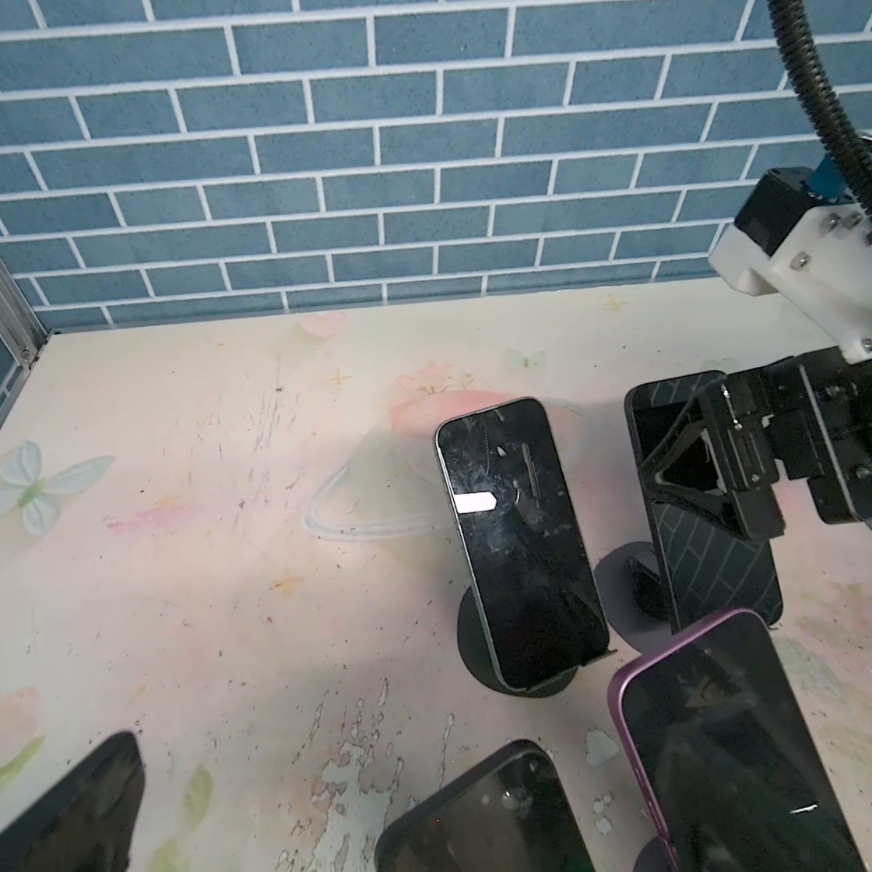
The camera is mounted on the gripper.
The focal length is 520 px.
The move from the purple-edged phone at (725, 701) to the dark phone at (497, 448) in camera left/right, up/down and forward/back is 6.8cm to the left, 9.0cm up and 10.3cm forward.
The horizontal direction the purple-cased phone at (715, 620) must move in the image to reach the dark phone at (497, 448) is left.
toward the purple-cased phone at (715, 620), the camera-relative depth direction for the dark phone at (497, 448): closer
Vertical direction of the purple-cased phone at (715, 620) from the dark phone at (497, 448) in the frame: down
